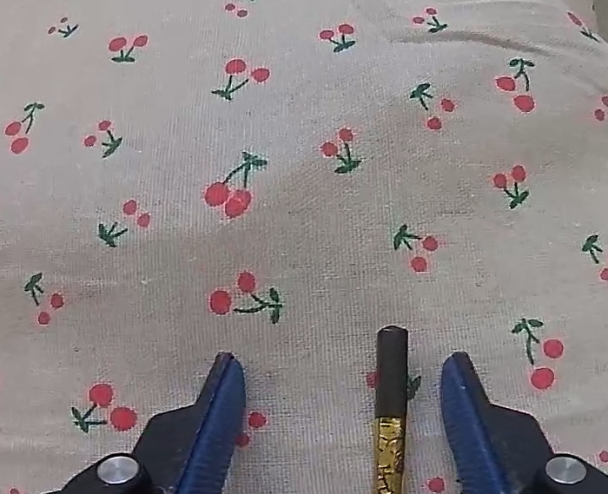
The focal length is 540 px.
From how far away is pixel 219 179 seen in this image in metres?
0.14

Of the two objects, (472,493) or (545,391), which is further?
(545,391)

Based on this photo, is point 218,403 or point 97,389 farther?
point 97,389

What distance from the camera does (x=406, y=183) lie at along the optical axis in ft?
0.44

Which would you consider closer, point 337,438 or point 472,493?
point 472,493

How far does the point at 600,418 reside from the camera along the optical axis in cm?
11.4

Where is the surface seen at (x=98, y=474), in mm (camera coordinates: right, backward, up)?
(-34, -78, -37)

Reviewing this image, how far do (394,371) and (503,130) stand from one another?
74 mm

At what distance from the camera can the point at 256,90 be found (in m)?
0.14

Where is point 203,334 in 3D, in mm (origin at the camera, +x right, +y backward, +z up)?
(-24, -125, -21)

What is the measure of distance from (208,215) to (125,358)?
0.135ft

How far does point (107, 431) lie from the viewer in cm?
12.0

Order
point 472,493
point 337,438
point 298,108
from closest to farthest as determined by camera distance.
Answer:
point 472,493 → point 337,438 → point 298,108

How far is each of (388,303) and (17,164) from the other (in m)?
0.11

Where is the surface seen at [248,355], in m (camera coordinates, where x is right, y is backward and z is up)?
(-0.013, -0.124, -0.025)

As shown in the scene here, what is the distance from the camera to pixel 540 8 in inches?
5.93

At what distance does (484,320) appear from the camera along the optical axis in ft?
0.41

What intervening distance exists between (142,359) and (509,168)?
10.8 centimetres

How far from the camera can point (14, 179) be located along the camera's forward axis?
0.14 metres

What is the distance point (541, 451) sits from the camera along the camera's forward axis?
83 mm

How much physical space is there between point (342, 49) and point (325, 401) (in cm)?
9.7

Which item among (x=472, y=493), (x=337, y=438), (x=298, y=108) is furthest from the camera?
(x=298, y=108)

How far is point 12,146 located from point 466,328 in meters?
0.14
